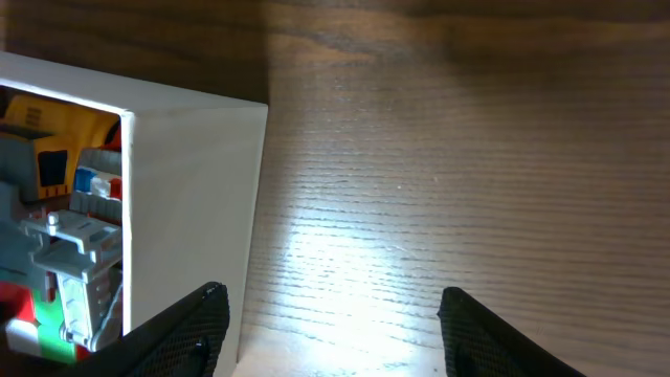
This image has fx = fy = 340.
### Checking alignment with the green block at (59, 351): does the arm go left or right?
To reach the green block at (59, 351), the hand has to go left.

### Ignoring left-right and up-down, how far ahead of the fingers along the gripper's axis is the green block at (59, 351)? Round it.
The forward offset of the green block at (59, 351) from the gripper's fingertips along the approach axis is 0.06 meters.

### To point my fingers straight at the green block at (59, 351), up or down in my image?
To point right at the green block at (59, 351), the image-frame shift for the gripper is down.

